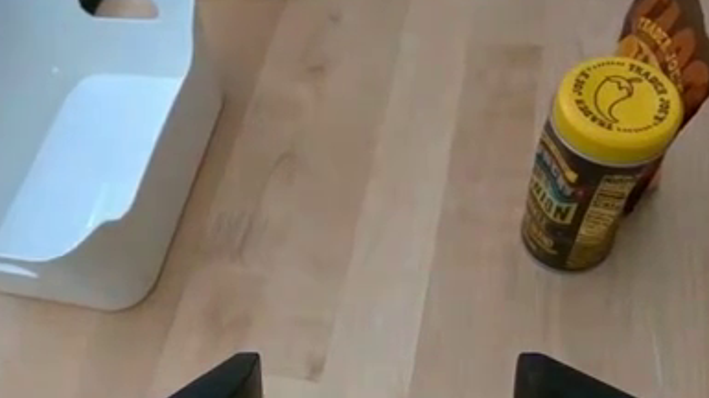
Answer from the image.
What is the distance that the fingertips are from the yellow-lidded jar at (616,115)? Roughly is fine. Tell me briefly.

From the fingertips, the distance to the yellow-lidded jar at (616,115) comes to 18 centimeters.

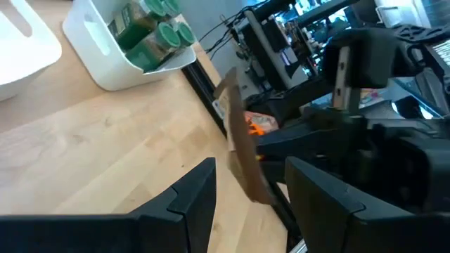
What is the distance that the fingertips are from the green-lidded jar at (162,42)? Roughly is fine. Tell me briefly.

From the fingertips, the distance to the green-lidded jar at (162,42) comes to 31 centimeters.

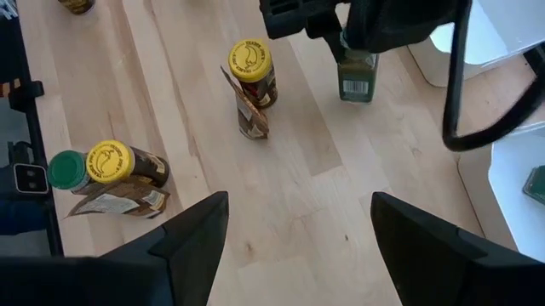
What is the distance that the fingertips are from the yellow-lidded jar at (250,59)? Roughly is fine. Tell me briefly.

From the fingertips, the distance to the yellow-lidded jar at (250,59) comes to 24 centimeters.

